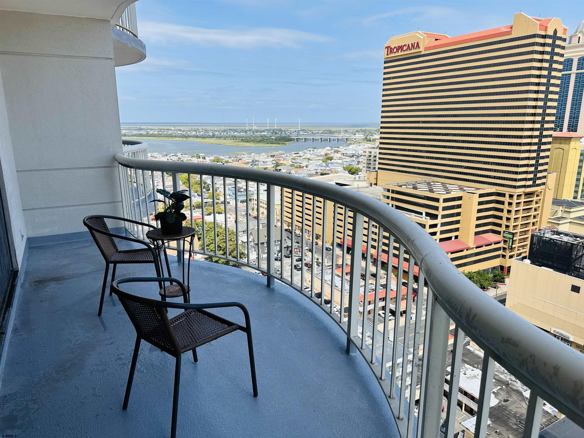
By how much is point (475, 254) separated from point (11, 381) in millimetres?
30268

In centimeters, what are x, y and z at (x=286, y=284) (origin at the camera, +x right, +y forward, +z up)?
(-4, 309, -53)

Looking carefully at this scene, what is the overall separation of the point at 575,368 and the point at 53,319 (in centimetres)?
313

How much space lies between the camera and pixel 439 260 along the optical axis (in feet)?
3.22

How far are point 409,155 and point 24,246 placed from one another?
46.6 metres

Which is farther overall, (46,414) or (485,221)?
(485,221)

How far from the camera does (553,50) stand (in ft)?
105

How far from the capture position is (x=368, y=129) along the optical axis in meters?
21.2

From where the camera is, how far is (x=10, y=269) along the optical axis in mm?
3273

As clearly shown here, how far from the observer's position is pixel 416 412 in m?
2.58

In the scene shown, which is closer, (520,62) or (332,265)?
(332,265)

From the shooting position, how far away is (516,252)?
1212 inches

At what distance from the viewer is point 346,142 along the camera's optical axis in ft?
45.0

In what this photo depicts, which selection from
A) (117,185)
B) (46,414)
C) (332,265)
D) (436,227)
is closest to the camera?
(46,414)

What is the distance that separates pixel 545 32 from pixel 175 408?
42069mm

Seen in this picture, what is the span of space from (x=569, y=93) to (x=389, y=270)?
40.9 m

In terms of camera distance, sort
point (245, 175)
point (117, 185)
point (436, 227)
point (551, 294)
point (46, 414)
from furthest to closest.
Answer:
point (436, 227) > point (551, 294) > point (117, 185) > point (245, 175) > point (46, 414)

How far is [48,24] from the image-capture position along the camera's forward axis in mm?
4398

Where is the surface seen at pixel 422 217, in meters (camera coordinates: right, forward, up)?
(5.61, 16.61, 0.08)

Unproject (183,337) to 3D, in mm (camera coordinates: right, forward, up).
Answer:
(-481, 1711, -525)

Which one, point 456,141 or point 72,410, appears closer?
point 72,410

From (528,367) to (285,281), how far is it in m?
2.55

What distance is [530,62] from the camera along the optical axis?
3672cm
